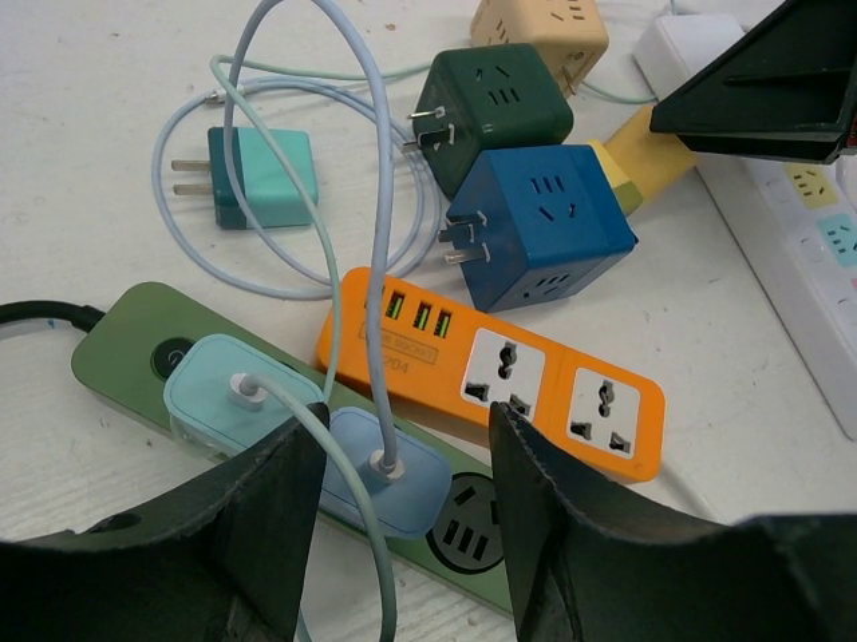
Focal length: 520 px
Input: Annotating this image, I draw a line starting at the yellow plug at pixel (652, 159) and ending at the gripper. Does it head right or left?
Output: Left.
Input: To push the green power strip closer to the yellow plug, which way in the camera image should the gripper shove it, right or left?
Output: Right.
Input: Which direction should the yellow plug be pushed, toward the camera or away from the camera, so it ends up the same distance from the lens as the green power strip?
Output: Toward the camera.
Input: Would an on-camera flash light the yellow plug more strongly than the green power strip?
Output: No.
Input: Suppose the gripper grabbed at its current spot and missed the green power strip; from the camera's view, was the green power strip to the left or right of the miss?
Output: Left.
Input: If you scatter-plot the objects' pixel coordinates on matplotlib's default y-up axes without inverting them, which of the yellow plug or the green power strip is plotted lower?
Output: The yellow plug.
